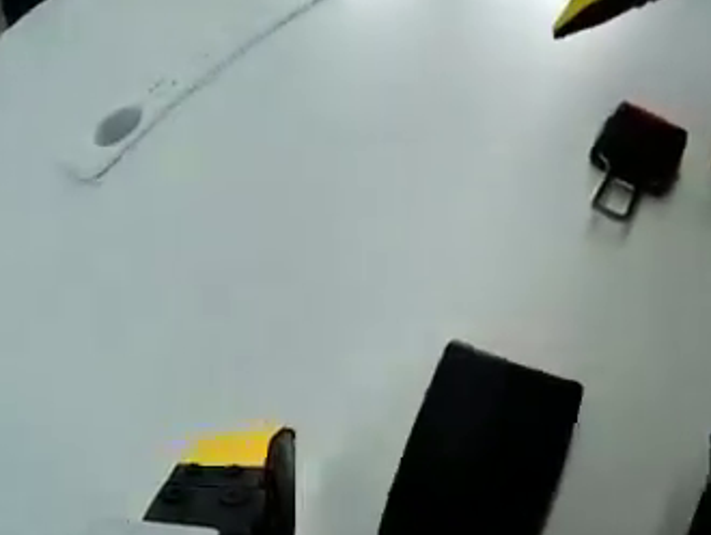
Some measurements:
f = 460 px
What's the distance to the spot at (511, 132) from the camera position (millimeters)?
about 250mm
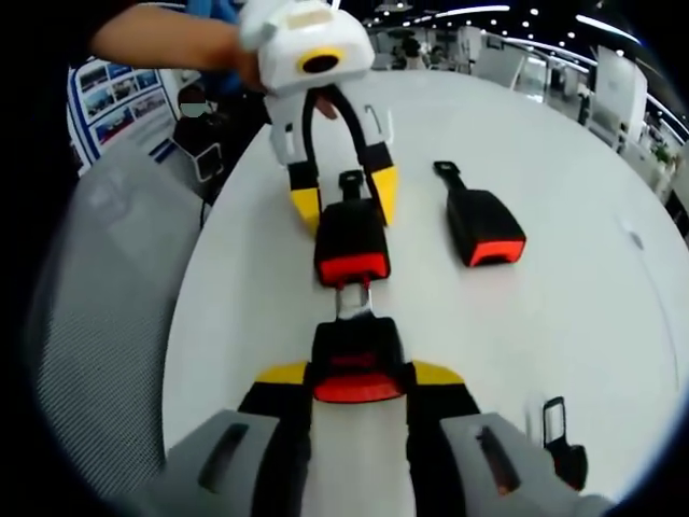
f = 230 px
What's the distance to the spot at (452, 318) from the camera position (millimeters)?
about 136mm
